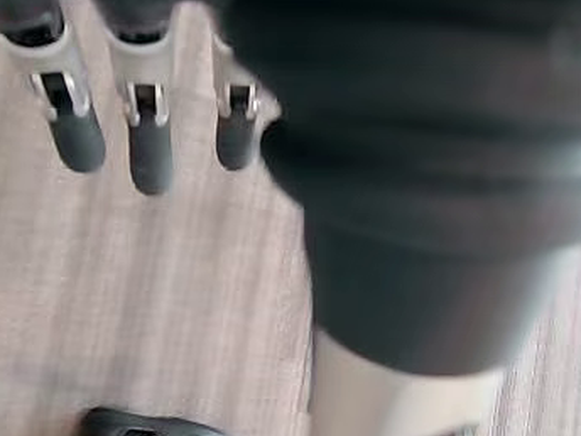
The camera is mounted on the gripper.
the point at [162, 164] distance from lens:
19.7 cm
distance from the point at [505, 350] to the point at [466, 376]:
0.8 cm
sensor-to-point at [505, 350] distance:
8.3 cm
closer to viewer the point at [176, 377] vs the point at [445, 369]:
the point at [445, 369]
deeper object, the point at [404, 379] vs the point at [193, 179]:
the point at [193, 179]
Euclidean distance the point at [176, 377] to the point at [404, 379]:
57.1 cm
the point at [466, 376] distance from lens:
7.9 cm
